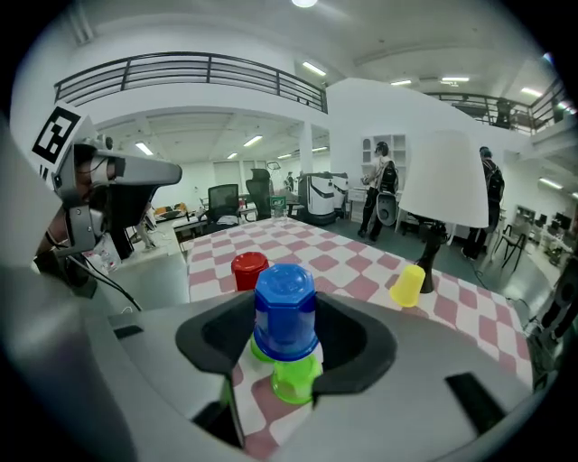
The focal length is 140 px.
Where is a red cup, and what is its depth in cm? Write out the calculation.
Position in the image: (247, 265)
Edges: (234, 275), (268, 265)
Apparent size = √((268 - 234)² + (275 - 265)²) = 35 px
Actual size ≈ 4.5 cm
Depth = focal length × actual size / apparent size = 140 × 4.5 / 35 = 18.0 cm
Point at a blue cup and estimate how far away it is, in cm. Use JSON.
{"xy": [284, 331], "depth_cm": 7.5}
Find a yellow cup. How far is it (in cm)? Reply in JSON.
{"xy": [404, 292], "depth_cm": 22.4}
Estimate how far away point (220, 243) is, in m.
0.585
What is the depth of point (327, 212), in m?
2.757
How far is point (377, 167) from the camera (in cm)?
182.2
